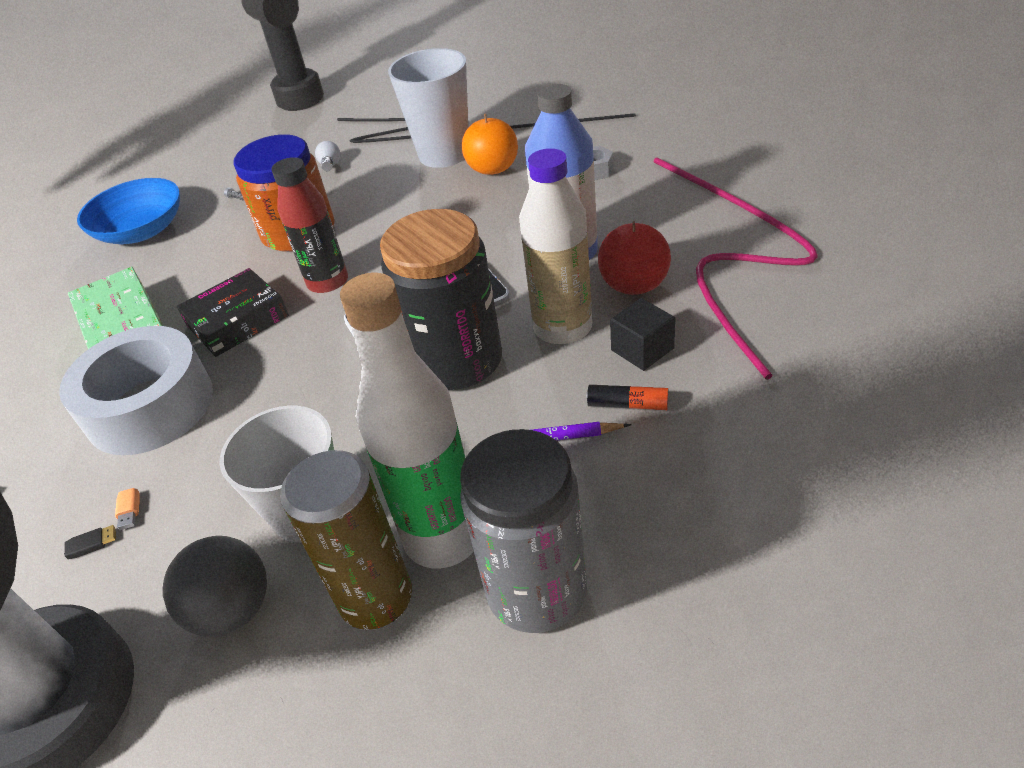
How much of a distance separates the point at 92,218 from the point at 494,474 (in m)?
0.73

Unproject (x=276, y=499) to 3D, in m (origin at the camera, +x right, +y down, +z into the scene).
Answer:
(-0.162, 0.079, 0.551)

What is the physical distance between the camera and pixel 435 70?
3.153ft

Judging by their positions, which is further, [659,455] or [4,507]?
[659,455]

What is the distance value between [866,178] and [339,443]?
2.019 ft

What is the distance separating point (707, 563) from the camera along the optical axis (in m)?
0.55

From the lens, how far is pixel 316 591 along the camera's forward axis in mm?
574

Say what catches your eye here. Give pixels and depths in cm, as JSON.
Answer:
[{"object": "bottle", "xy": [308, 227], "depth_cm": 76.9}, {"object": "jar", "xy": [525, 528], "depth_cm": 44.9}]

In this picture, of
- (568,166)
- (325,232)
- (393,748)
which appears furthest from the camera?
(325,232)

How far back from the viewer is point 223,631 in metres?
0.53

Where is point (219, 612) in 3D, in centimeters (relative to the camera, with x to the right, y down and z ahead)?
(-18.9, 14.8, 51.8)

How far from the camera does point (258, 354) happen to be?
30.17 inches

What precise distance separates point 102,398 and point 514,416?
375 mm

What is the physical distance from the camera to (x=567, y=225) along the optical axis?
2.108ft

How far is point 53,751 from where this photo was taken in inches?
18.91

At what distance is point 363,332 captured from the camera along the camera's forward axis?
17.24 inches

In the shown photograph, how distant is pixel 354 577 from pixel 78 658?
19.2 cm

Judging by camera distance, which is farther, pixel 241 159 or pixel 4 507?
pixel 241 159
